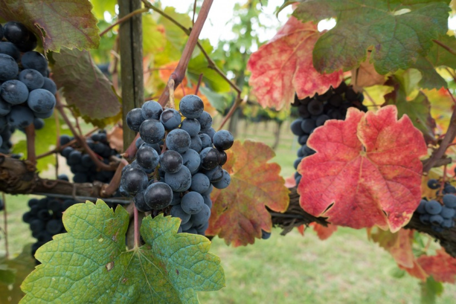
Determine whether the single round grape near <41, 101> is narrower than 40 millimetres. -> Yes
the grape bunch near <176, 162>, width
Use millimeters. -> 62 millimetres
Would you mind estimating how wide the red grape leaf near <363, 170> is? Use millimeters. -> 101 millimetres
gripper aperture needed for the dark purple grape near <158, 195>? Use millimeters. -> 13 millimetres
